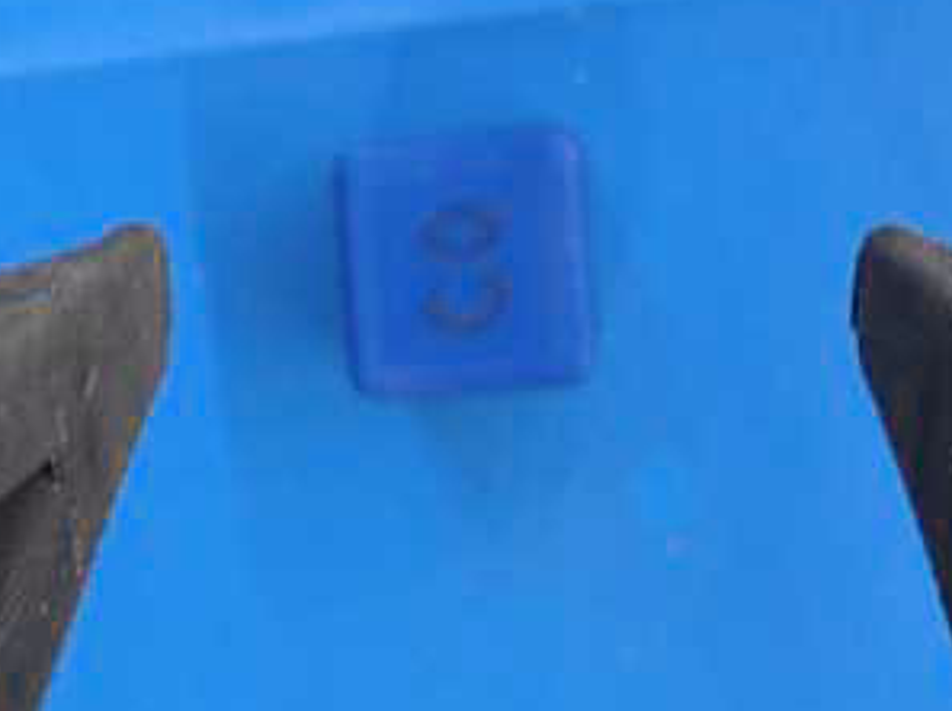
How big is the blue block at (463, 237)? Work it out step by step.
True size ≈ 4.2 cm
Edges: (456, 131), (474, 393)
Size in pixels = √((474 − 456)² + (393 − 131)²) = 263 px
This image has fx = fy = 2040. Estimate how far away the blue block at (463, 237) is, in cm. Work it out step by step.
Distance from the camera = focal length × true size ÷ size in pixels = 2040 × 4.2 ÷ 263 = 32.6 cm
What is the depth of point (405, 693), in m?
0.37
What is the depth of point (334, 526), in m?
0.37
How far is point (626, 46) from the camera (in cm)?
36.5
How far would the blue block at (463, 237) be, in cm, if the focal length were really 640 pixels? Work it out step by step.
Distance from the camera = focal length × true size ÷ size in pixels = 640 × 4.2 ÷ 263 = 10.2 cm
